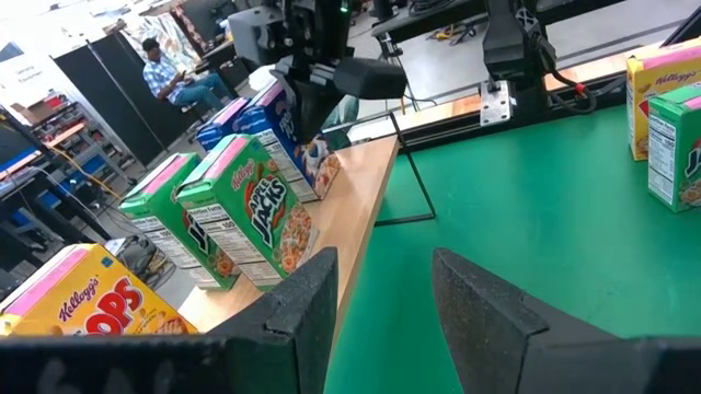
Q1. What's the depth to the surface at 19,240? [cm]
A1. 269.2 centimetres

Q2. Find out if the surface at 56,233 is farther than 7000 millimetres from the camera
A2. no

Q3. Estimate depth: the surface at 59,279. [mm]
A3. 237 millimetres

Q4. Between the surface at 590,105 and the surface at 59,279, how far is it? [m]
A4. 0.678 metres

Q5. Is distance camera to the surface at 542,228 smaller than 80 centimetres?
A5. yes

